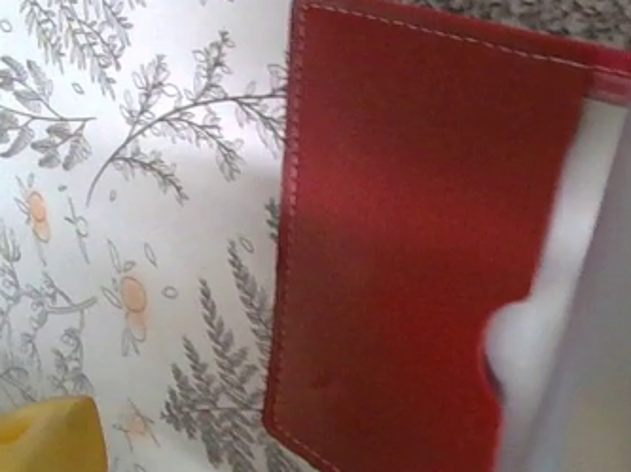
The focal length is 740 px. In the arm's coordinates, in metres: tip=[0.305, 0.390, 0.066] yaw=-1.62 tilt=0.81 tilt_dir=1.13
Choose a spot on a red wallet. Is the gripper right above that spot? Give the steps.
Red wallet: pixel (431, 120)
Spot straight below the gripper: (504, 328)
Error right in the image ≈ -0.014 m
Error up in the image ≈ 0.034 m
Image right, in the arm's axes = (cos(yaw), sin(yaw)) = (cos(-1.62), sin(-1.62)) = (-0.049, -0.999)
Image up, in the arm's axes = (-sin(yaw), cos(yaw)) = (0.999, -0.049)
Move = error right × image right + error up × image up = -0.014 × (-0.049, -0.999) + 0.034 × (0.999, -0.049) = (0.035, 0.012) m
New position = tip + move = (0.305, 0.390) + (0.035, 0.012) = (0.340, 0.402) m
Distance to move = √(0.035² + 0.012²) = 0.037 m
Lined up (within 0.02 m)? 0.037 ≥ 0.02, so no
